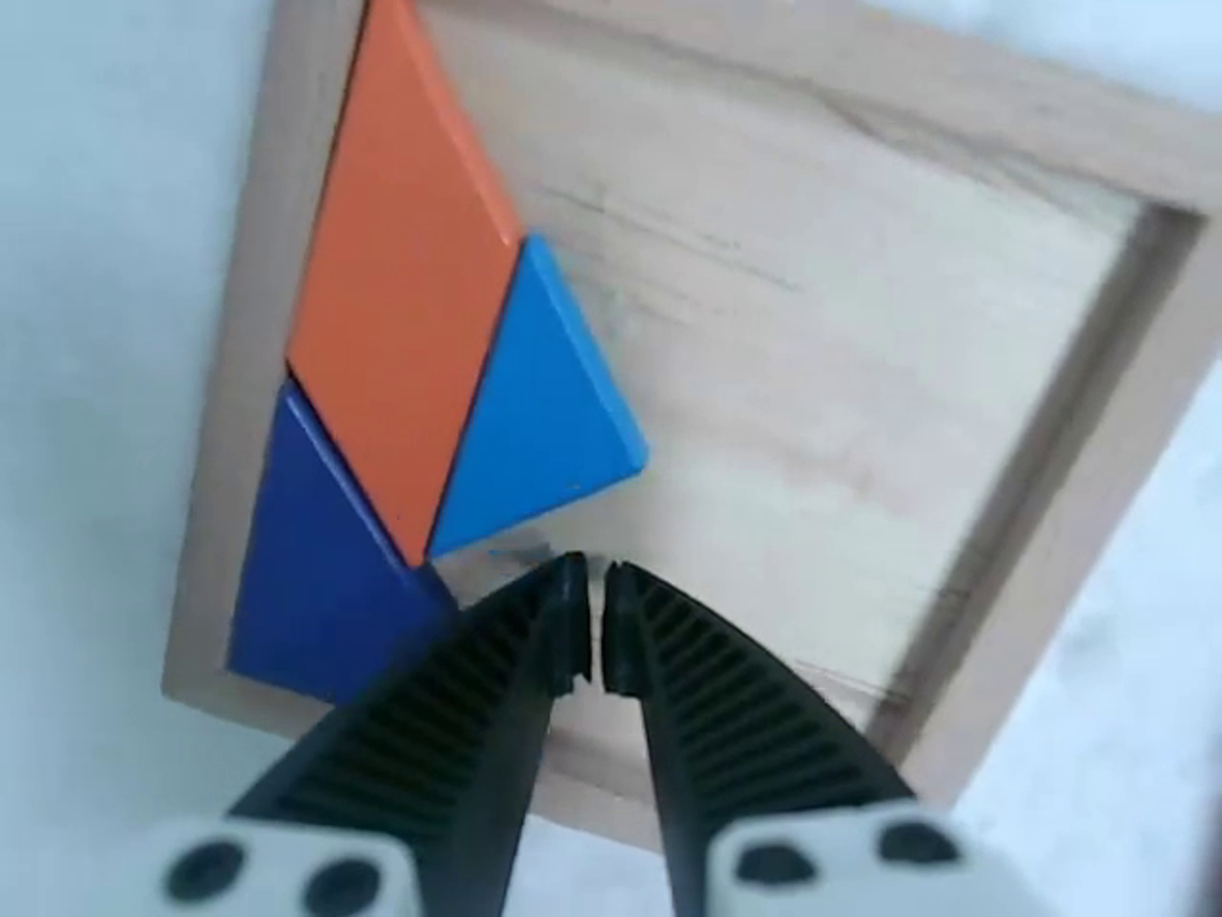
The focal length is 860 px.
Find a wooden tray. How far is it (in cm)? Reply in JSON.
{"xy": [1125, 497], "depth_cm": 11.5}
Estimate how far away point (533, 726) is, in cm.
10.9
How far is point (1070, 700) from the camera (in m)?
0.13
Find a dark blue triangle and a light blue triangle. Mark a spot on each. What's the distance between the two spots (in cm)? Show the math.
Dark blue triangle: at (325, 575), depth ≈ 12.7 cm
Light blue triangle: at (537, 411), depth ≈ 11.5 cm
Offset in the image plane ≈ 4.0 cm
Depth offset = 12.7 - 11.5 = 1.2 cm
Distance = √(offset in the image plane² + depth offset²) = √(4.0² + 1.2²) = 4.2 cm
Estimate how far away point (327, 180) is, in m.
0.11
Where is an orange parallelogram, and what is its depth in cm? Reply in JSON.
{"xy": [401, 289], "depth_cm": 11.2}
